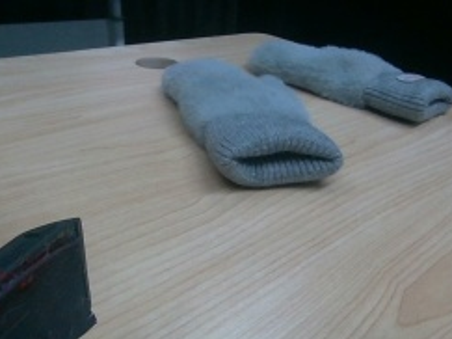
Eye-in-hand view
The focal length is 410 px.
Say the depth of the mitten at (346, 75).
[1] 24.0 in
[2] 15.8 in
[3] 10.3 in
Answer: [2]
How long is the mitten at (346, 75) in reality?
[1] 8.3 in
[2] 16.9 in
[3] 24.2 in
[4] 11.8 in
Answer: [1]
